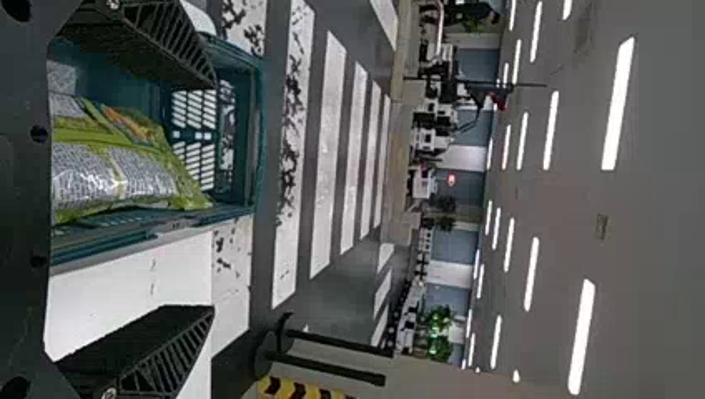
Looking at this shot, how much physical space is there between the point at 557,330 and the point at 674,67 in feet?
10.438

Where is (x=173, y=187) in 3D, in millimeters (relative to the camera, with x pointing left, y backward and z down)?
(194, -390, -12)

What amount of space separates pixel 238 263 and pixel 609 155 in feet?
11.879

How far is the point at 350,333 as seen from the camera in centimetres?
507.2

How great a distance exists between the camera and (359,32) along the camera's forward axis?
3.991 meters

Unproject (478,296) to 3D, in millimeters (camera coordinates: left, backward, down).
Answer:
(-4135, -11867, 3272)

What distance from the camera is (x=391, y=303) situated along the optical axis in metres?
9.140

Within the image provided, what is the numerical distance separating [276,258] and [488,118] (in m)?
12.749

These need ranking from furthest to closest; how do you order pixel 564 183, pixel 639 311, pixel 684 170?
pixel 564 183
pixel 639 311
pixel 684 170

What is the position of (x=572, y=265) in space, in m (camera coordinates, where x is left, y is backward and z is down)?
(-2.596, -4.223, 0.797)

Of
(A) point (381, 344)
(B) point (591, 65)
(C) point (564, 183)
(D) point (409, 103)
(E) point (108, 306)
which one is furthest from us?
(A) point (381, 344)

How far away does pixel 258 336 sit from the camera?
2.489 meters

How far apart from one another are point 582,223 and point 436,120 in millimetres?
5634

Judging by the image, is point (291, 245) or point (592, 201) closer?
point (291, 245)

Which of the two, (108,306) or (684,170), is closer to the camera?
(108,306)

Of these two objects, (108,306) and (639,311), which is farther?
(639,311)

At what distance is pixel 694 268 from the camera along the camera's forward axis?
2.243 meters

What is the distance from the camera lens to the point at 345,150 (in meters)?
3.946

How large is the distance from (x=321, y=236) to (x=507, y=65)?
978.6 cm

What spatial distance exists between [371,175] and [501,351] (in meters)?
5.008

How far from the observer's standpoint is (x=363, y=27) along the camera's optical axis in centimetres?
411.4

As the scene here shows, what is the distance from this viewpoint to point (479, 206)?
44.784ft

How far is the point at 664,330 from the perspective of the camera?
2.446m
